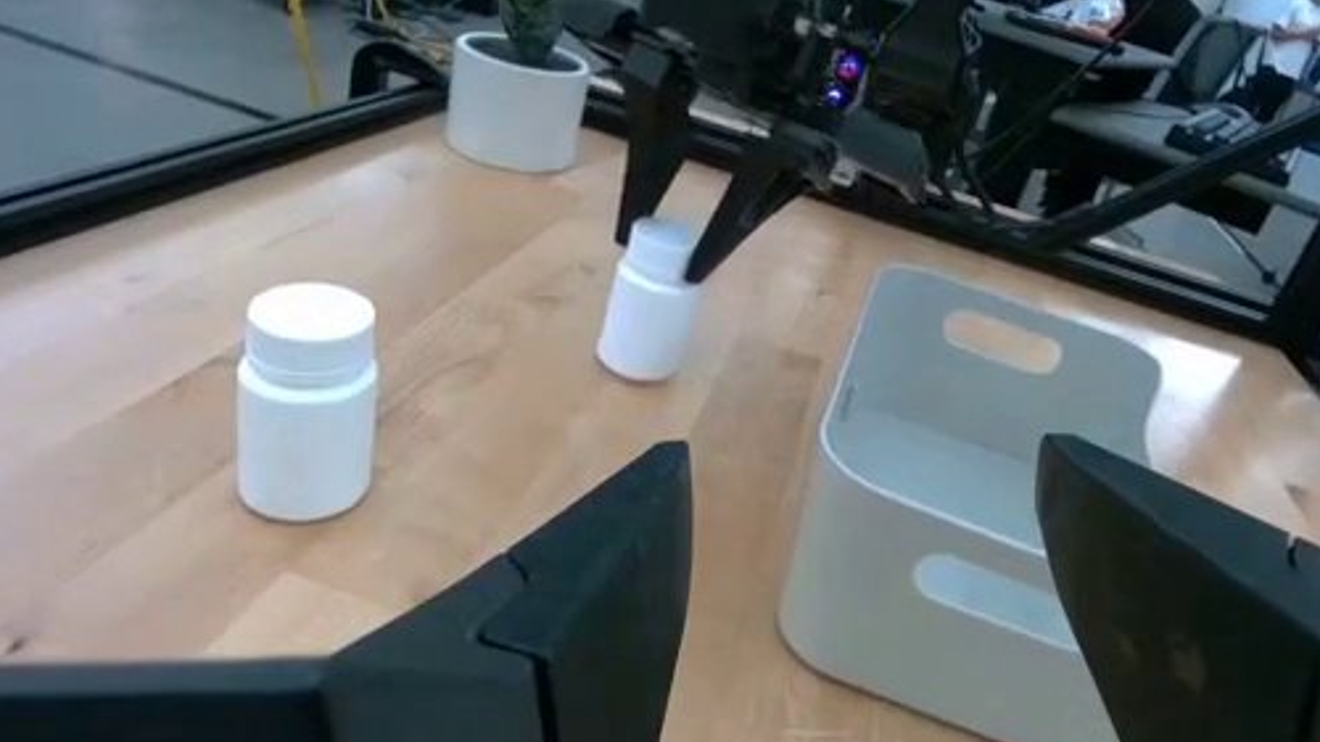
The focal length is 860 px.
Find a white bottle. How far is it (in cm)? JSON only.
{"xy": [307, 368], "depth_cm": 26.1}
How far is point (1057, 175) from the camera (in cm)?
123.4
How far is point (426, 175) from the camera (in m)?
0.566
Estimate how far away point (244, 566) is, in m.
0.265
